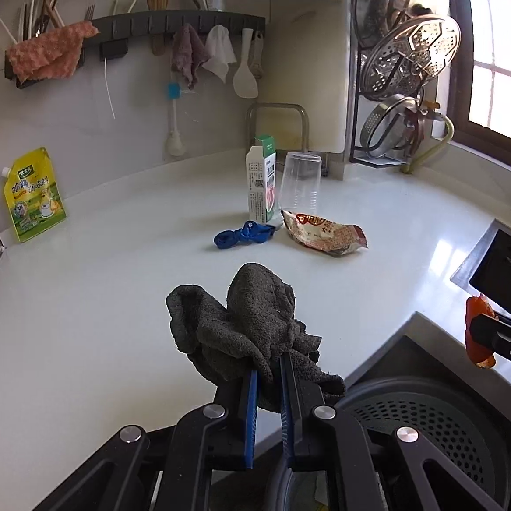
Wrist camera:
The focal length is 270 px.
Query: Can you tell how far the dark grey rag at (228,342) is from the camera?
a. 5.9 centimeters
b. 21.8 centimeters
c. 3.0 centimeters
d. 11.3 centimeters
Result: d
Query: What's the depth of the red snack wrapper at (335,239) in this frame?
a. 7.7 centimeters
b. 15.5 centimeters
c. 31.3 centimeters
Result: c
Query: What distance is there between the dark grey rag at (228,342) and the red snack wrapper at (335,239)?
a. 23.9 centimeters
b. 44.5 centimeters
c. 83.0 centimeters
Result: a
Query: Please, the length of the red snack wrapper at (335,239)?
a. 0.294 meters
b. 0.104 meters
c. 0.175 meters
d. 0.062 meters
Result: b
